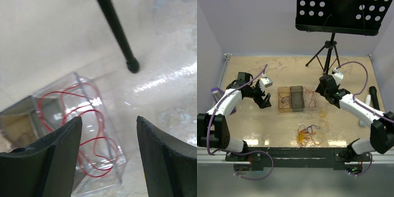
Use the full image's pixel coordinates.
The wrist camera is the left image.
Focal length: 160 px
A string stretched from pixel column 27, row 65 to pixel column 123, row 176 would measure 11 inches.
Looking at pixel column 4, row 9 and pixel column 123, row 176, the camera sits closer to pixel column 123, row 176.
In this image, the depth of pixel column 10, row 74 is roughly 14 inches.
